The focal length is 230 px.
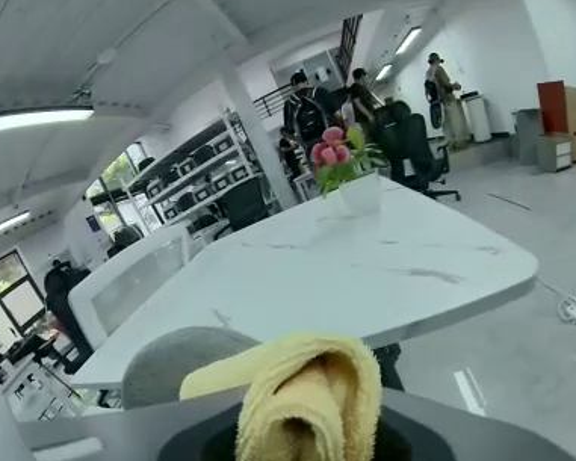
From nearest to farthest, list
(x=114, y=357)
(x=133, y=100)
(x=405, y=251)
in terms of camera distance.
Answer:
(x=405, y=251) → (x=114, y=357) → (x=133, y=100)

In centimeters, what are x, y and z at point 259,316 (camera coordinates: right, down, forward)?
(-3.3, 9.4, 24.0)

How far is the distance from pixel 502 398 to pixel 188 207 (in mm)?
3763

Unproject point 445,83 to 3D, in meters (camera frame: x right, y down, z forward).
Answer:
(2.329, -2.384, 2.817)

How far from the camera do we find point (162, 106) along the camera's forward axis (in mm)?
3290

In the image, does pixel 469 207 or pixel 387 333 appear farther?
pixel 469 207

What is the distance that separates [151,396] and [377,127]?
219.1 cm

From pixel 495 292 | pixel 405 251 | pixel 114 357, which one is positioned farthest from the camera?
pixel 114 357

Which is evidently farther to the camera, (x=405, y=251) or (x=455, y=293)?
(x=405, y=251)

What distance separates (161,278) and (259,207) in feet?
5.610

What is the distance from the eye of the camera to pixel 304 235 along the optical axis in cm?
45.6

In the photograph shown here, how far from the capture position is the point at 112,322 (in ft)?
1.476

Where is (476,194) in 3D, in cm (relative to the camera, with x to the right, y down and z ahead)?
(195.6, -45.3, 194.3)

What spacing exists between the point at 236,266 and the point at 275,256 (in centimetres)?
10.6

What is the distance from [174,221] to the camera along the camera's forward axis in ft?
11.395

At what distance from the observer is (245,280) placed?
36.6 centimetres

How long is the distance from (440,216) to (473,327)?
3.004ft

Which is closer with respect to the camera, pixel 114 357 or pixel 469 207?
pixel 114 357

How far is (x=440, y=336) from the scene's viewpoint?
2.679 feet

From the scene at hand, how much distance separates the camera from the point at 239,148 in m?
2.803

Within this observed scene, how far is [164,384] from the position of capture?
16.4 centimetres

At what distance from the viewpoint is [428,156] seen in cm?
176.0

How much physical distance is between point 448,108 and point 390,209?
413.3 cm
